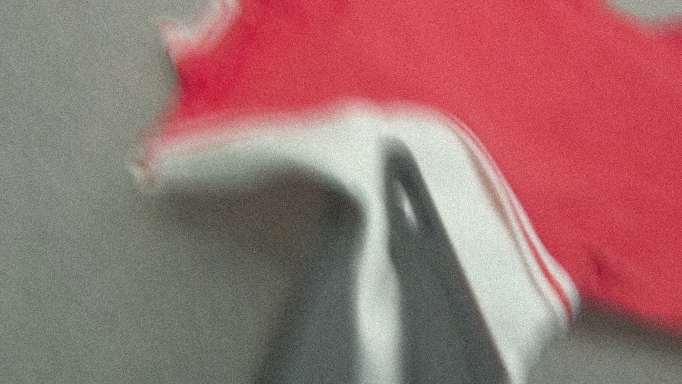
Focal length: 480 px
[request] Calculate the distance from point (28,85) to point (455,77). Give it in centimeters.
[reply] ~20 cm
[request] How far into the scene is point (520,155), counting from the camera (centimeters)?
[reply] ~22 cm
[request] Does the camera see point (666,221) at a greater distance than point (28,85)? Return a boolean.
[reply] True
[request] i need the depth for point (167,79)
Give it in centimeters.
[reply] ~21 cm
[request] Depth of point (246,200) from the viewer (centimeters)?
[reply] ~19 cm
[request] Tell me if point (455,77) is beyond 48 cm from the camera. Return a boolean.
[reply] False
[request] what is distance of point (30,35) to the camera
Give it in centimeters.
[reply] ~20 cm
